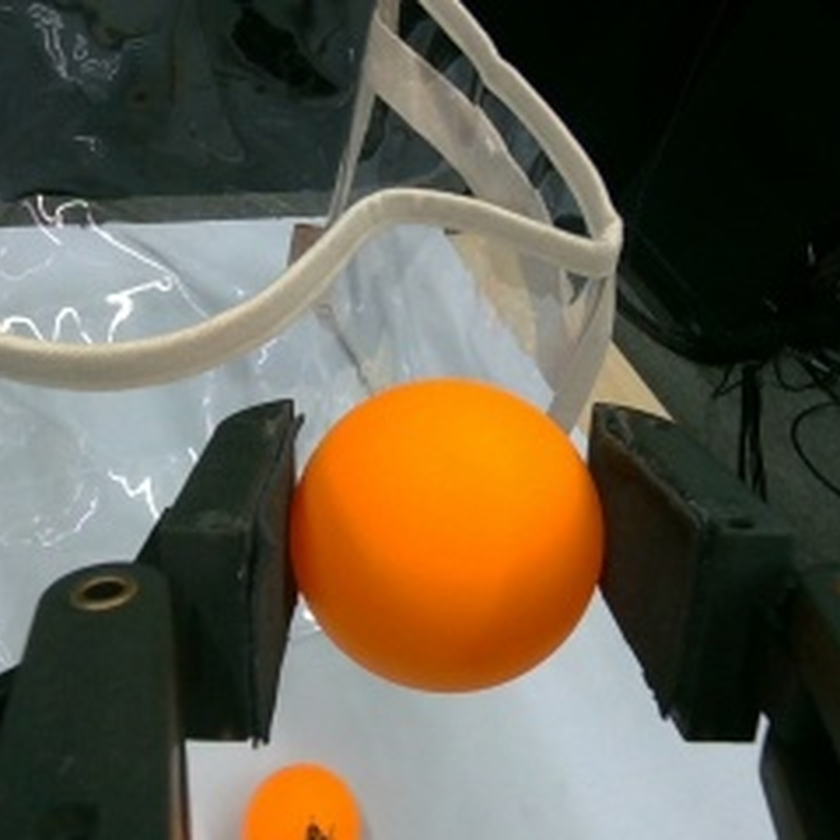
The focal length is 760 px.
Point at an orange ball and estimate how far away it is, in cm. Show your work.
Location: (302, 806)
Opposite edges: (253, 801), (355, 801)
Size in pixels = 355 − 253 = 102 px
Physical size ≈ 3.4 cm
Distance from the camera = focal length × physical size ÷ size in pixels = 760 × 3.4 ÷ 102 = 25.3 cm
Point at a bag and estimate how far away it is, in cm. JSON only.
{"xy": [194, 208], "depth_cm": 47.5}
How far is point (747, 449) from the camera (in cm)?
147.4
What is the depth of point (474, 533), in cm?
8.0
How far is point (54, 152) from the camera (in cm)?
37.8
